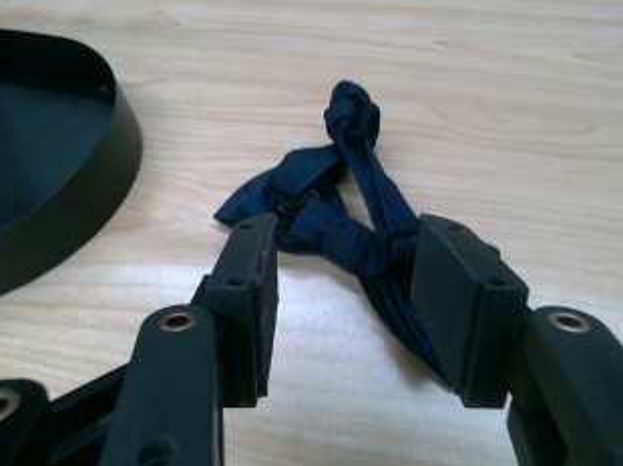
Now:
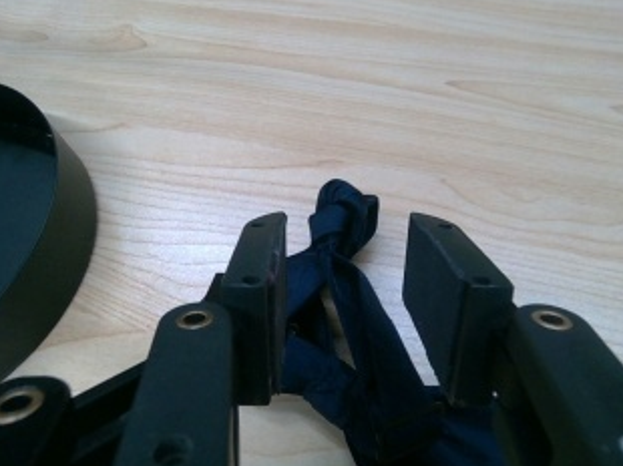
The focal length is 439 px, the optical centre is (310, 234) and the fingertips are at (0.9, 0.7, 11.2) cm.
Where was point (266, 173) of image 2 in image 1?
[284, 109]
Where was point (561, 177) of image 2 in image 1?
[532, 104]
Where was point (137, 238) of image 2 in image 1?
[177, 157]
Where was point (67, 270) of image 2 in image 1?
[116, 181]
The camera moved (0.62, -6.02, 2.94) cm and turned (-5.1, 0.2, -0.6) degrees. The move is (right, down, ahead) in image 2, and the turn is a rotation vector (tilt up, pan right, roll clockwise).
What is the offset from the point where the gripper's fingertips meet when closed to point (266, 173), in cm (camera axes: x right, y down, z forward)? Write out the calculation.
Same point in image 1: (284, 109)
Lens distortion: small
With the camera's turn undone = (284, 109) rotated by (5.1, -0.2, 0.6) degrees = (283, 65)
Disparity in y = 65 - 173 = -108 px
Pixels from centre = 65 - 234 = -169 px
Depth = (focal length * move down - pixels from centre * move ahead) / disparity = (439 * (-6.02) - (-169) * 2.94) / (-108) = (-2642.78 - (-496.86)) / (-108) = -2145.92 / (-108) = 19.9 cm
Right of the camera = (x - centre x) * depth / focal length = (266 - 310) * 19.9 / 439 = -2.0 cm
Down from the camera = (y - centre y) * depth / focal length = (173 - 234) * 19.9 / 439 = -2.8 cm
From the fingertips = (right, down, depth) - fingertips = (-2.0, -2.8, 19.9) - (0.9, 0.7, 11.2) = (-2.9, -3.5, 8.7) cm
Is that point where the fingertips would close? no
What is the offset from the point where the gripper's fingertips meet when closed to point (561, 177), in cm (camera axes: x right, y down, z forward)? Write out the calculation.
Same point in image 1: (532, 104)
Lens distortion: small
With the camera's turn undone = (532, 104) rotated by (5.1, -0.2, 0.6) degrees = (539, 63)
Disparity in y = 63 - 177 = -114 px
Pixels from centre = 63 - 234 = -171 px
Depth = (focal length * move down - pixels from centre * move ahead) / disparity = (439 * (-6.02) - (-171) * 2.94) / (-114) = (-2642.78 - (-502.74)) / (-114) = -2140.04 / (-114) = 18.8 cm
Right of the camera ~ 10.9 cm
Down from the camera ~ -2.5 cm
From the fingertips = (right, down, depth) - fingertips = (10.9, -2.5, 18.8) - (0.9, 0.7, 11.2) = (10.0, -3.2, 7.6) cm
Is that point where the fingertips would close? no
